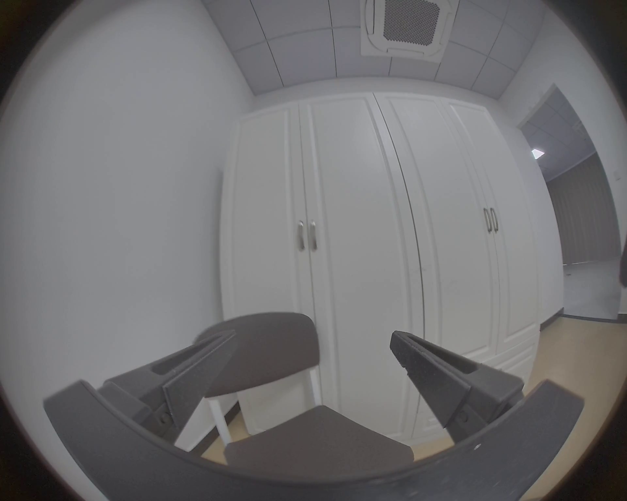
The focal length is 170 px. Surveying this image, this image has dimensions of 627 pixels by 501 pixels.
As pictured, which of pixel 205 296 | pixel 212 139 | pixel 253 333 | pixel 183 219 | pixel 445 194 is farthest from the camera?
pixel 212 139

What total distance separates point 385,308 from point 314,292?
25.9 cm

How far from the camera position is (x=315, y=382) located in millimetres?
503

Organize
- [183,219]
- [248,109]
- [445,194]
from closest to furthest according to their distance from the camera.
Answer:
1. [445,194]
2. [183,219]
3. [248,109]

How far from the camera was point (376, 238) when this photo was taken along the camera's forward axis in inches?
22.87

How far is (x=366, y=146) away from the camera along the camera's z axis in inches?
24.52

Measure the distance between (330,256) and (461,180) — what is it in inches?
26.03

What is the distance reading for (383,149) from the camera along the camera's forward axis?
0.610 metres

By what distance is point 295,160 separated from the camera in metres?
0.664

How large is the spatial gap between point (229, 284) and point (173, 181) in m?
0.561

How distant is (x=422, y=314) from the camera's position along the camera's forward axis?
52.3 cm

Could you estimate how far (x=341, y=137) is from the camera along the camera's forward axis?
64.4 centimetres

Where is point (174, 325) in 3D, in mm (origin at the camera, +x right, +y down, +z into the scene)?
(-593, 316, 558)

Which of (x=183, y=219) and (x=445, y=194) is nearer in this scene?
(x=445, y=194)

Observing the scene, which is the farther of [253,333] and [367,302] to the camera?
[367,302]

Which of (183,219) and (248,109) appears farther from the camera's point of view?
(248,109)

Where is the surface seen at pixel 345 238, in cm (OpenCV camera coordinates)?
(11.5, -4.5, 59.8)

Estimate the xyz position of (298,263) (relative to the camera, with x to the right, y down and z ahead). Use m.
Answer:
(-0.053, 0.044, 0.615)

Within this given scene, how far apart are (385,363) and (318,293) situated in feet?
1.214

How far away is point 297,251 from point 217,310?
617 mm

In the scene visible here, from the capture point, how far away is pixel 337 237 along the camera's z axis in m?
0.603

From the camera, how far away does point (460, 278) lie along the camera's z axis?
1.675 ft

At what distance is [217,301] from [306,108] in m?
1.128
